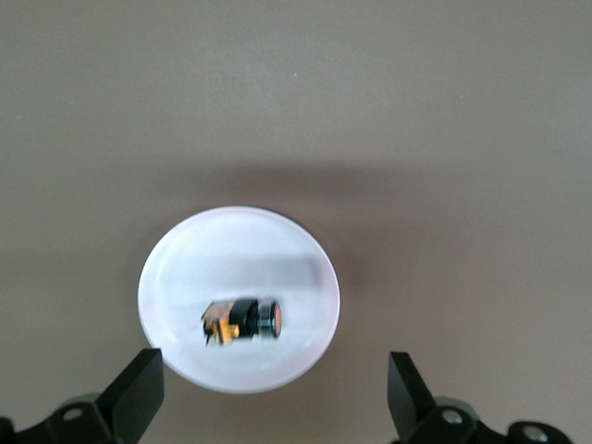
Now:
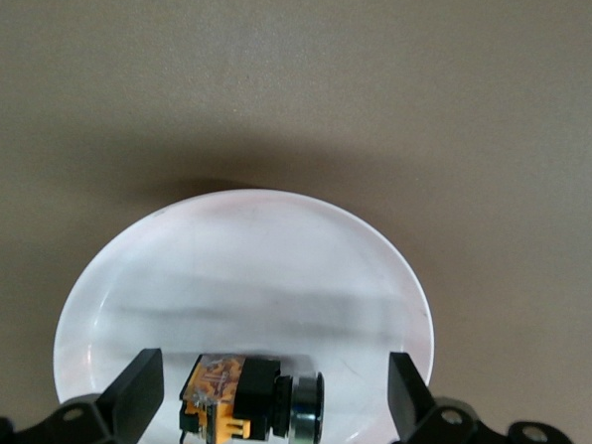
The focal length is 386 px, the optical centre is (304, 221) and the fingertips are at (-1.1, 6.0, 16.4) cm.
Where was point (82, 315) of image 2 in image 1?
[149, 283]
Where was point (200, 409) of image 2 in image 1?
[213, 323]
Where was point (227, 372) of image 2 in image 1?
[226, 306]
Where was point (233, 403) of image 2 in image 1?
[228, 318]
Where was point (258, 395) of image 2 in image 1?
[240, 313]
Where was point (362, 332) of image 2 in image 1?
[301, 280]
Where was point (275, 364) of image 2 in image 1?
[252, 300]
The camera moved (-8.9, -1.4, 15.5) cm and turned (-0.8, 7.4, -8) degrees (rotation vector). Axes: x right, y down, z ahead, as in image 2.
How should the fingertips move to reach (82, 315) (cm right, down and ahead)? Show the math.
Match in image 1: (149, 283)
Lens distortion: small
Corrected for the turn = (149, 283) rotated by (0.8, -7.4, 8) degrees = (81, 254)
Disparity in y = 254 - 315 = -61 px
Pixels from centre = 254 - 221 = 33 px
Depth = (focal length * move down - pixels from centre * move ahead) / disparity = (386 * (-1.4) - 33 * 15.5) / (-61) = (-540.4 - 511.5) / (-61) = -1051.9 / (-61) = 17.2 cm
Right of the camera ~ -10.0 cm
Down from the camera ~ 4.3 cm
Offset = (right, down, depth) - fingertips = (-10.0, 4.3, 17.2) - (-1.1, 6.0, 16.4) = (-8.9, -1.7, 0.8) cm
Between the fingers? no
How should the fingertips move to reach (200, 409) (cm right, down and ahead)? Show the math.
Match in image 1: (213, 323)
Lens distortion: small
Corrected for the turn = (213, 323) rotated by (0.8, -7.4, 8) degrees = (145, 304)
Disparity in y = 304 - 409 = -105 px
Pixels from centre = 304 - 221 = 83 px
Depth = (focal length * move down - pixels from centre * move ahead) / disparity = (386 * (-1.4) - 83 * 15.5) / (-105) = (-540.4 - 1286.5) / (-105) = -1826.9 / (-105) = 17.4 cm
Right of the camera ~ -4.8 cm
Down from the camera ~ 8.6 cm
Offset = (right, down, depth) - fingertips = (-4.8, 8.6, 17.4) - (-1.1, 6.0, 16.4) = (-3.7, 2.6, 1.0) cm
Between the fingers? no
